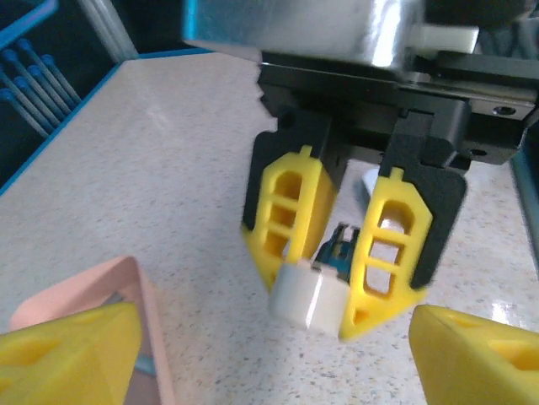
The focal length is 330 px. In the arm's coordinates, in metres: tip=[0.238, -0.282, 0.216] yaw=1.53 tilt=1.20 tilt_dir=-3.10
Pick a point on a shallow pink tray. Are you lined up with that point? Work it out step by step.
Shallow pink tray: at (87, 290)
Where the gripper would land, going straight down: (273, 322)
Offset right in the picture ≈ -0.236 m
Offset up in the picture ≈ 0.116 m
Picture right, in the arm's axes = (cos(yaw), sin(yaw)) = (cos(1.53), sin(1.53)) = (0.041, 0.999)
Picture up, in the arm's axes = (-sin(yaw), cos(yaw)) = (-0.999, 0.041)
Move = offset right × picture right + offset up × picture up = -0.236 × (0.041, 0.999) + 0.116 × (-0.999, 0.041) = (-0.126, -0.231) m
Target = tip + move = (0.238, -0.282) + (-0.126, -0.231) = (0.112, -0.513) m
Length of the move = √((-0.126)² + (-0.231)²) = 0.263 m
Lined up (within 0.02 m)? 0.263 ≥ 0.02, so no
